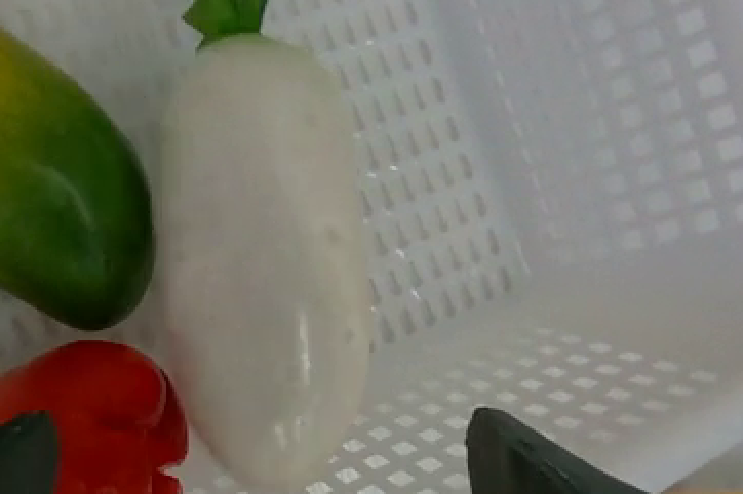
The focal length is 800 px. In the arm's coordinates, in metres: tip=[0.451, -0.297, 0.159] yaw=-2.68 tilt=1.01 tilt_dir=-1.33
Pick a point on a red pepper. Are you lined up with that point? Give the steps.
Red pepper: at (111, 404)
Where the gripper would land if lowered straight down: (172, 427)
Error right in the picture ≈ -0.018 m
Error up in the picture ≈ 0.006 m
Picture right, in the arm's axes = (cos(yaw), sin(yaw)) = (cos(-2.68), sin(-2.68)) = (-0.895, -0.445)
Picture up, in the arm's axes = (-sin(yaw), cos(yaw)) = (0.445, -0.895)
Move = error right × picture right + error up × picture up = -0.018 × (-0.895, -0.445) + 0.006 × (0.445, -0.895) = (0.019, 0.003) m
Target = tip + move = (0.451, -0.297) + (0.019, 0.003) = (0.470, -0.294) m
Length of the move = √(0.019² + 0.003²) = 0.019 m
Lined up (within 0.02 m)? 0.019 < 0.02, so yes
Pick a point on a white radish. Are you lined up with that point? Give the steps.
White radish: at (257, 203)
Where the gripper would land if lowered straight down: (172, 427)
Error right in the picture ≈ 0.017 m
Error up in the picture ≈ 0.057 m
Picture right, in the arm's axes = (cos(yaw), sin(yaw)) = (cos(-2.68), sin(-2.68)) = (-0.895, -0.445)
Picture up, in the arm's axes = (-sin(yaw), cos(yaw)) = (0.445, -0.895)
Move = error right × picture right + error up × picture up = 0.017 × (-0.895, -0.445) + 0.057 × (0.445, -0.895) = (0.010, -0.059) m
Target = tip + move = (0.451, -0.297) + (0.010, -0.059) = (0.461, -0.356) m
Length of the move = √(0.010² + (-0.059)²) = 0.060 m
Lined up (within 0.02 m)? 0.060 ≥ 0.02, so no
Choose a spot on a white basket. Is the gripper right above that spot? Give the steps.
White basket: at (540, 11)
Where the gripper would land if lowered straight down: (172, 427)
Error right in the picture ≈ 0.136 m
Error up in the picture ≈ 0.147 m
Picture right, in the arm's axes = (cos(yaw), sin(yaw)) = (cos(-2.68), sin(-2.68)) = (-0.895, -0.445)
Picture up, in the arm's axes = (-sin(yaw), cos(yaw)) = (0.445, -0.895)
Move = error right × picture right + error up × picture up = 0.136 × (-0.895, -0.445) + 0.147 × (0.445, -0.895) = (-0.056, -0.192) m
Target = tip + move = (0.451, -0.297) + (-0.056, -0.192) = (0.395, -0.489) m
Length of the move = √((-0.056)² + (-0.192)²) = 0.200 m
Lined up (within 0.02 m)? 0.200 ≥ 0.02, so no
